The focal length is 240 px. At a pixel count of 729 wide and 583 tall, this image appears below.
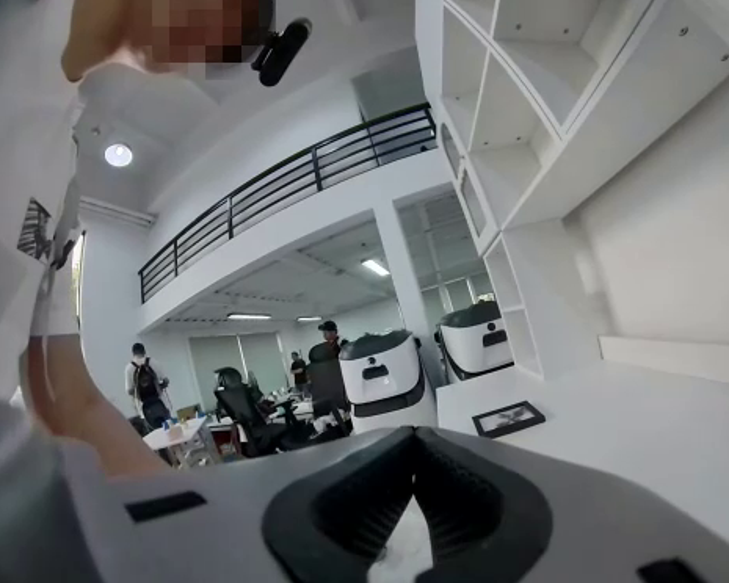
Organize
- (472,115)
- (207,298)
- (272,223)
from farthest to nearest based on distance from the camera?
(207,298), (272,223), (472,115)

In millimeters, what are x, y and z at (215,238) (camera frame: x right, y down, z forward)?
(-2243, -795, 3374)

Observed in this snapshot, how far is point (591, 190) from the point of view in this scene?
1.339 ft

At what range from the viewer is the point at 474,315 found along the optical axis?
4.294 ft

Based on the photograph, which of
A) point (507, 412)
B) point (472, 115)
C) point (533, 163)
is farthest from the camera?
point (472, 115)

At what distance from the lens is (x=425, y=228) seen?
322.3 cm

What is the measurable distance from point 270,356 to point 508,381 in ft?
19.549

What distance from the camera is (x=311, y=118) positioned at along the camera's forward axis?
3.114 meters

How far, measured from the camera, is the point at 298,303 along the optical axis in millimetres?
5098

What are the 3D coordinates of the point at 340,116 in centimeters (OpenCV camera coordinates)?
(-42.3, -244.1, 298.5)

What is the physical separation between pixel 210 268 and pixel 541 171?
376.5 centimetres

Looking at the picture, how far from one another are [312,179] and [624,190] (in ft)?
9.992

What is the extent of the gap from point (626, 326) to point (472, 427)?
0.576 m

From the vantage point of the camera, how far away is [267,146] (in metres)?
3.283

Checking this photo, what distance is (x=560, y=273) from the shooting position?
1.857ft

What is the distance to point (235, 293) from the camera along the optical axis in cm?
429.3

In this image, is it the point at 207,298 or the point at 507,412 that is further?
the point at 207,298

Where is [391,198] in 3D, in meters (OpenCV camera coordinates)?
(0.243, -0.940, 2.293)

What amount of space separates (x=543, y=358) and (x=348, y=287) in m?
4.349

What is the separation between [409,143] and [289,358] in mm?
5340

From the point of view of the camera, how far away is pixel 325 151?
9.440ft

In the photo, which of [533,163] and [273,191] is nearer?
[533,163]

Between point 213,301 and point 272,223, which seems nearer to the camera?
point 272,223
